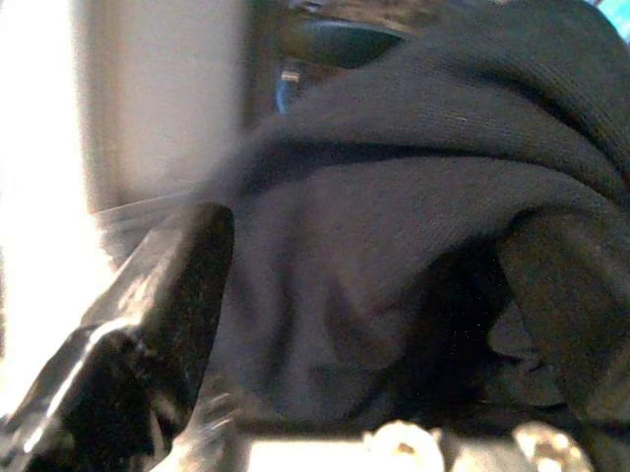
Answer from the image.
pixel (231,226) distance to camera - 0.10 m
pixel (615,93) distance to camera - 0.08 m
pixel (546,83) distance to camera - 0.08 m
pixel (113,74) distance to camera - 0.15 m
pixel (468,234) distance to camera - 0.08 m
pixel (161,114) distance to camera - 0.17 m
